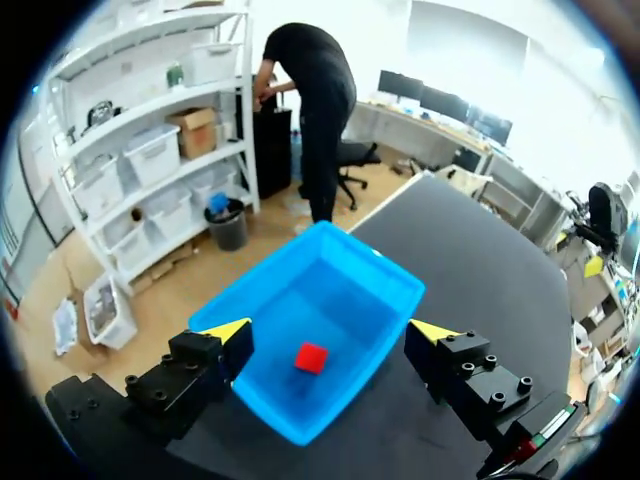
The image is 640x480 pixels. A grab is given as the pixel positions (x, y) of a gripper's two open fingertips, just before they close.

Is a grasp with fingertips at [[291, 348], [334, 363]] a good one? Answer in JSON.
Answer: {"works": true}

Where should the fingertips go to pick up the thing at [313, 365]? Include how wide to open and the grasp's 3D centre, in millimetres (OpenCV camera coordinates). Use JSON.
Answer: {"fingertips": [[290, 354], [331, 368]], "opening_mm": 52, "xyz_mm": [-22, 139, 223]}

